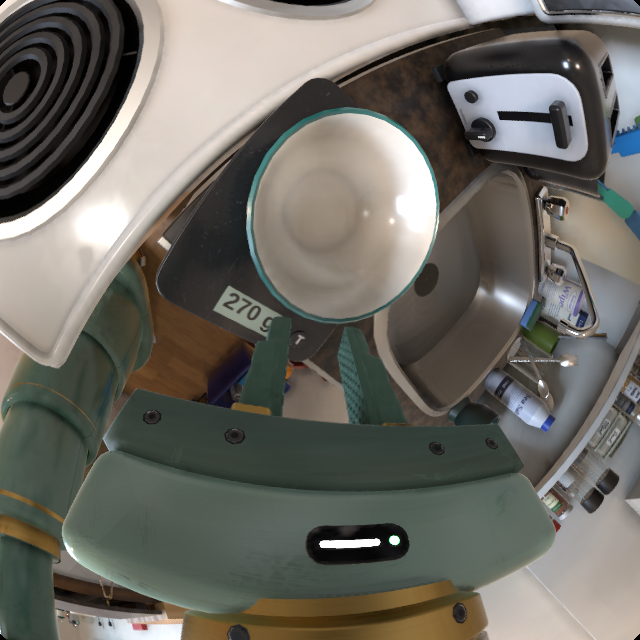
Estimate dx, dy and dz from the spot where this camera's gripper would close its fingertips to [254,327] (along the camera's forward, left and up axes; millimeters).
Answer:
(77, 54, 3)

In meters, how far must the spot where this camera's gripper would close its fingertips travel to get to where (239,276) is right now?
0.090

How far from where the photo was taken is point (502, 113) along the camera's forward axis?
16.4 centimetres

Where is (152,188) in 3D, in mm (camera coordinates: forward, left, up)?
(148, 117, 92)

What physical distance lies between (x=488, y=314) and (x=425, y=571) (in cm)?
75.0

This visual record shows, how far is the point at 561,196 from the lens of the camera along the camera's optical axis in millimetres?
345

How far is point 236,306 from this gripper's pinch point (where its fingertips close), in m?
0.091

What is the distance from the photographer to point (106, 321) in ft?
1.753

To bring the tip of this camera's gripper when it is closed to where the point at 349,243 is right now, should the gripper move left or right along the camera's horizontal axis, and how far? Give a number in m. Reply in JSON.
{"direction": "right", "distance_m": 0.028}

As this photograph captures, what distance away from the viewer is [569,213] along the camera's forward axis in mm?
354

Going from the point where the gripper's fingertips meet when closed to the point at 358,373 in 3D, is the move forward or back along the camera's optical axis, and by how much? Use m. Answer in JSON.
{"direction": "back", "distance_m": 0.042}

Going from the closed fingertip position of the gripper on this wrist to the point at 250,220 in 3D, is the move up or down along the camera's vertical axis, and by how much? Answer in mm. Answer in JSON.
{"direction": "up", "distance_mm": 61}

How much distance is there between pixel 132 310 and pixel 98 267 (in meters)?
0.672

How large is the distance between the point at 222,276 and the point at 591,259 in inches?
27.64

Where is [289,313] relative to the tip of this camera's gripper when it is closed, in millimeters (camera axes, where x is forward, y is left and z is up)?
(86, 24, 16)

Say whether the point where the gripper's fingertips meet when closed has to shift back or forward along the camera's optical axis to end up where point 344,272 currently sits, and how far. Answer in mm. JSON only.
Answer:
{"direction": "forward", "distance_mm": 65}

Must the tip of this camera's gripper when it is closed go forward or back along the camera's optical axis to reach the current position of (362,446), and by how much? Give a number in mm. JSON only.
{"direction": "back", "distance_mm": 94}

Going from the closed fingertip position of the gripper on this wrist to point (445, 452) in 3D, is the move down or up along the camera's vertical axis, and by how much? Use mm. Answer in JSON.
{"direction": "down", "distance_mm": 25}

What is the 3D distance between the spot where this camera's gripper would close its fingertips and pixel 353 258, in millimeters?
97

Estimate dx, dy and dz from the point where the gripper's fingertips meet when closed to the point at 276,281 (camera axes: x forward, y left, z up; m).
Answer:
(0.011, 0.024, 0.033)
